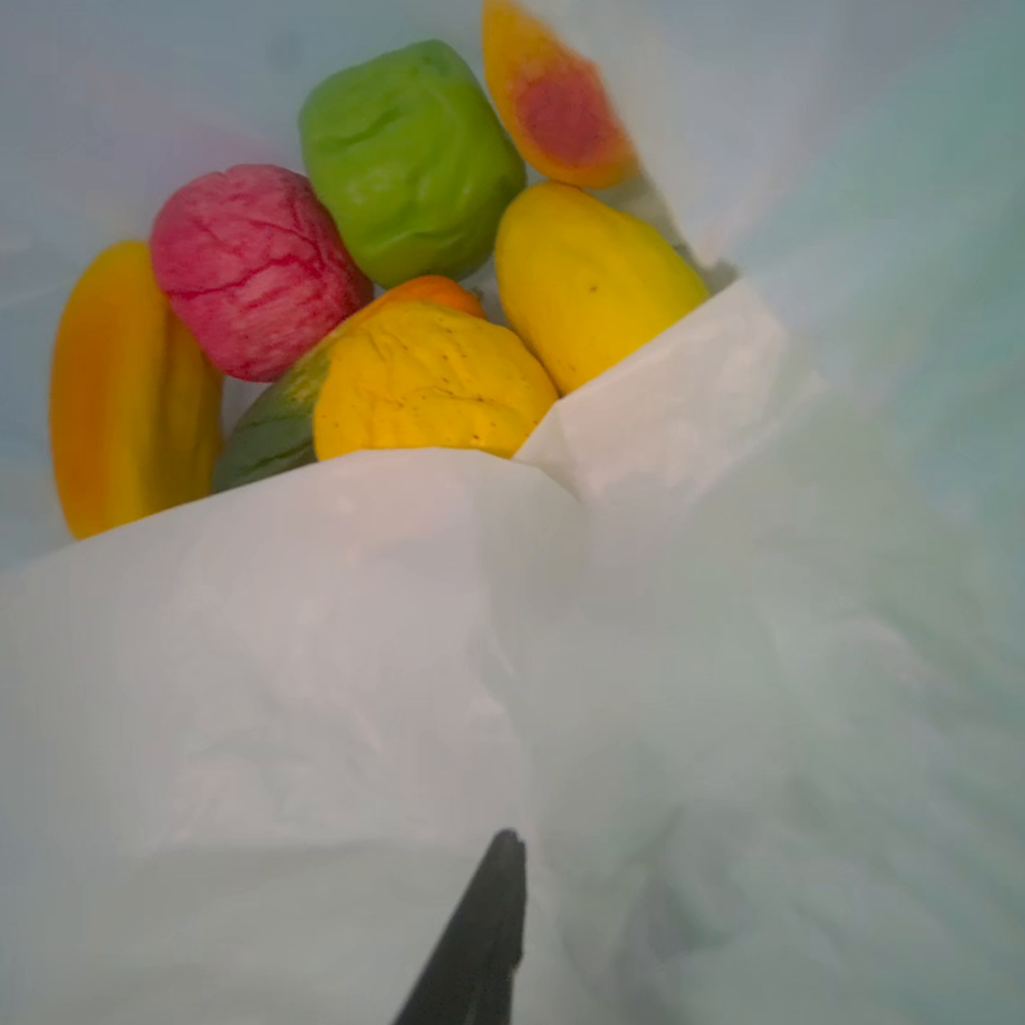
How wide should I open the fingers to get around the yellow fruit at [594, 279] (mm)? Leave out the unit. 43
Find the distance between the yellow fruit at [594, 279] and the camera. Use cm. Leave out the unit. 15.4
